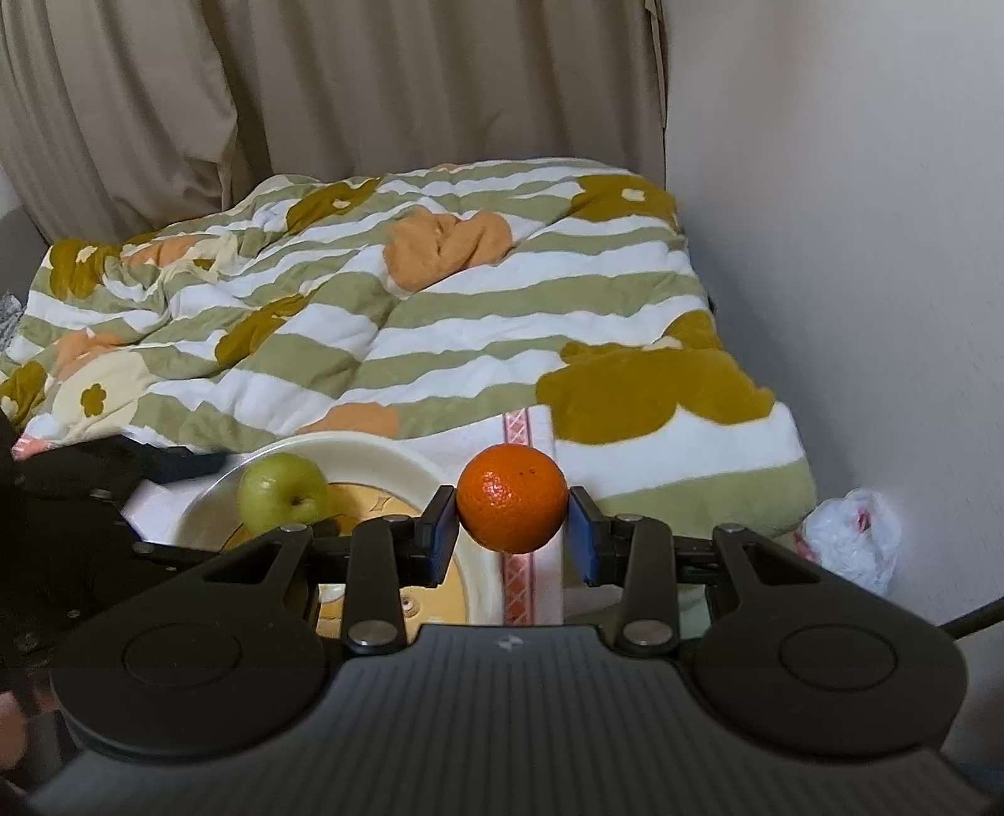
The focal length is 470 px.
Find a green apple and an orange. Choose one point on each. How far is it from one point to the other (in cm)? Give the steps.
Green apple: at (280, 488), depth ~ 21.5 cm
Orange: at (510, 491), depth ~ 12.7 cm
Difference in the image plane ~ 11.9 cm
Depth difference = 21.5 - 12.7 = 8.8 cm
Distance = sqrt(difference in the image plane**2 + depth difference**2) = sqrt(11.9**2 + 8.8**2) = 14.8 cm
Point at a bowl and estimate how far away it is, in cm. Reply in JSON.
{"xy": [350, 457], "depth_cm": 25.7}
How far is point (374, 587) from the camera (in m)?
0.071
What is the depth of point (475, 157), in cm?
119.3
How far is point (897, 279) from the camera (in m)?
0.391
